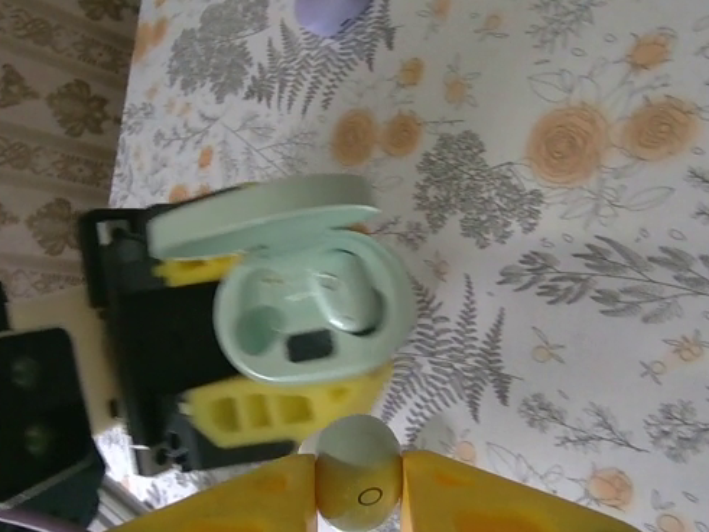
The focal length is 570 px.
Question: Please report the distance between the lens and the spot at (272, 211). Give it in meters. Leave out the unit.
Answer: 0.124

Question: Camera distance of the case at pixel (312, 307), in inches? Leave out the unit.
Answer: 6.1

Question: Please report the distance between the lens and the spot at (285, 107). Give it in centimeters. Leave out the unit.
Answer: 43.1

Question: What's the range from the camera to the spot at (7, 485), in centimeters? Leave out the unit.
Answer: 13.6

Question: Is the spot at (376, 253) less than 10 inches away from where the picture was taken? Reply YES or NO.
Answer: YES

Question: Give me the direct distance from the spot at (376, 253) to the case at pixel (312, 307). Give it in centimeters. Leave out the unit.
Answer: 2.3

